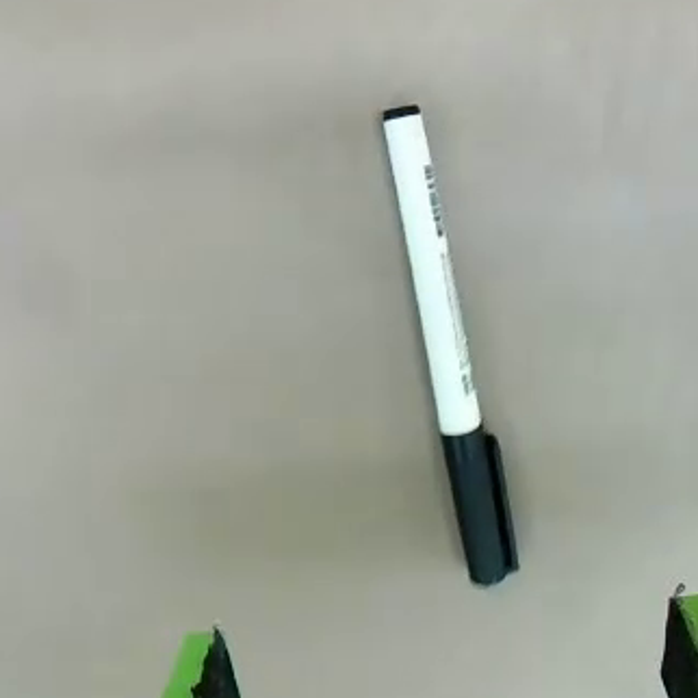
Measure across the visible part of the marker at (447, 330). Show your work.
Real span ≈ 13.8 cm
Endpoints: (404, 106), (497, 582)
Span in the image = sqrt((497 - 404)^2 + (582 - 106)^2) = 485 px
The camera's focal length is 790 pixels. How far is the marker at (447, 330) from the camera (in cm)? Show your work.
Distance = focal length * real span / span in the image = 790 * 13.8 / 485 = 22.5 cm
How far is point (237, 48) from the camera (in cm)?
19.1
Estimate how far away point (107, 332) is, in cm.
21.2
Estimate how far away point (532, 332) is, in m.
0.217
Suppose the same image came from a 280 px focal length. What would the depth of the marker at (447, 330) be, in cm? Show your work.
Distance = focal length * real span / span in the image = 280 * 13.8 / 485 = 8.0 cm
